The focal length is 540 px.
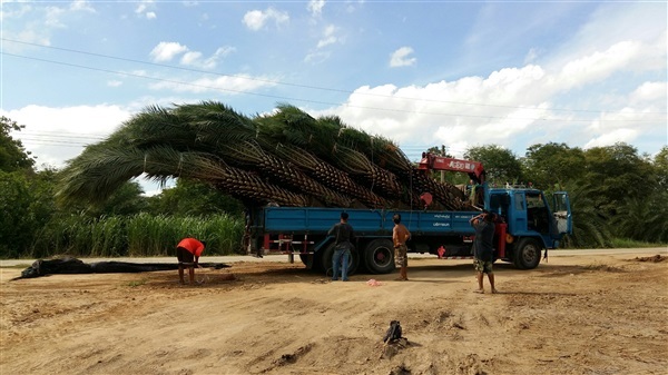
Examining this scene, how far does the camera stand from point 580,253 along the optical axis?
25.8 metres

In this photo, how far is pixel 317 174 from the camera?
13.4m

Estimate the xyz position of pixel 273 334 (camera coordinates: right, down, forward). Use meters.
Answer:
(-0.73, 1.76, 6.44)

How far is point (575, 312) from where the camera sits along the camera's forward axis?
8047 mm

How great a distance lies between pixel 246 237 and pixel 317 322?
637 centimetres

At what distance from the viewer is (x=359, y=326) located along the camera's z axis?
686 centimetres

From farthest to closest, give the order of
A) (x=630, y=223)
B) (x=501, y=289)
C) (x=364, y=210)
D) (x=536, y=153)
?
(x=536, y=153) → (x=630, y=223) → (x=364, y=210) → (x=501, y=289)

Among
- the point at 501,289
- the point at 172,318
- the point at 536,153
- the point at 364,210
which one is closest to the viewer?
the point at 172,318

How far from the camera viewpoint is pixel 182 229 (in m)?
21.9

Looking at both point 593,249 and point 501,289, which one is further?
point 593,249

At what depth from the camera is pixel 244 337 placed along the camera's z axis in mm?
6270

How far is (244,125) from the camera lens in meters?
12.6

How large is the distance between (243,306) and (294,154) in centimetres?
549

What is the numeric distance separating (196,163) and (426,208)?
20.4 feet

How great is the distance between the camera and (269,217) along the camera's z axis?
40.7 ft

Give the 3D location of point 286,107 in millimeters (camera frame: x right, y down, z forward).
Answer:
(-1180, -1998, 13383)

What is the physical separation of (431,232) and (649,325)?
7.16 metres

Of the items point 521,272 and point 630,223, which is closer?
point 521,272

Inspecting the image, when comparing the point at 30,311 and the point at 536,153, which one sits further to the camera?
the point at 536,153

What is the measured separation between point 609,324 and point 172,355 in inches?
222

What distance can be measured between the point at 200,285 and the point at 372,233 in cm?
440

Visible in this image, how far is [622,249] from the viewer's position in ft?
100

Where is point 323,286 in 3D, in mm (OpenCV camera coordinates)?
(-214, 2009, 10883)
